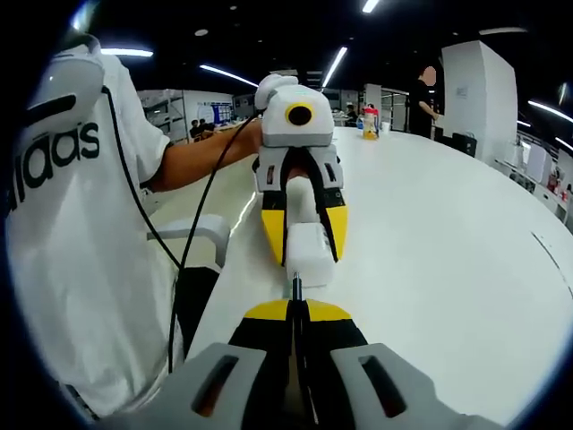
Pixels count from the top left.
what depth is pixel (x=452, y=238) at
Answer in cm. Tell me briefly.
The depth is 18.6 centimetres.
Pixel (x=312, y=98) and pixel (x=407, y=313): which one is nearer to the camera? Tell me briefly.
Looks like pixel (x=407, y=313).
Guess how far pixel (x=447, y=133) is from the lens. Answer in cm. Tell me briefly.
Close to 222.3 centimetres.
